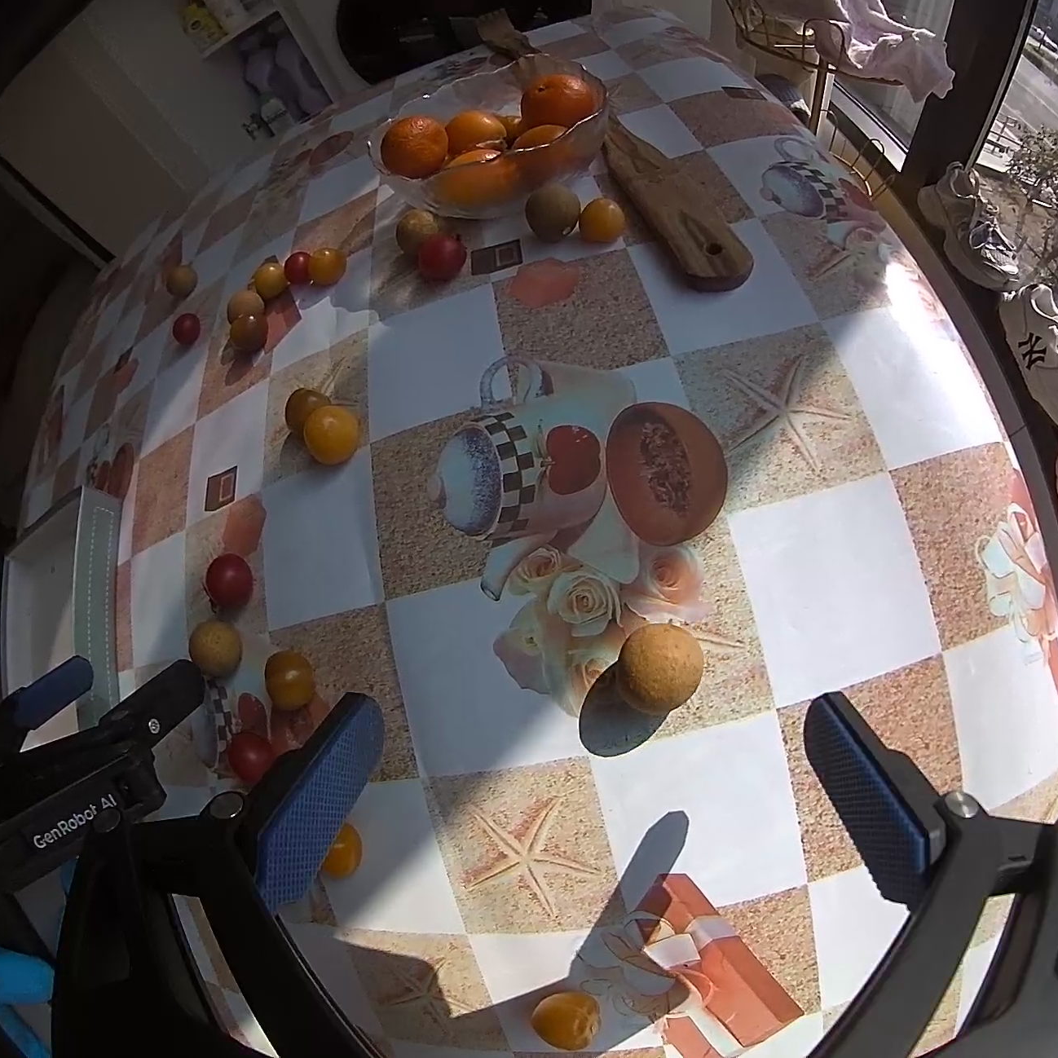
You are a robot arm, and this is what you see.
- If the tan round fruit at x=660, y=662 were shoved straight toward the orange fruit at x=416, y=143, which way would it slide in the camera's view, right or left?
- left
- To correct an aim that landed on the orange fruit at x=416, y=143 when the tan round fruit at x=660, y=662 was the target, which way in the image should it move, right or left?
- right
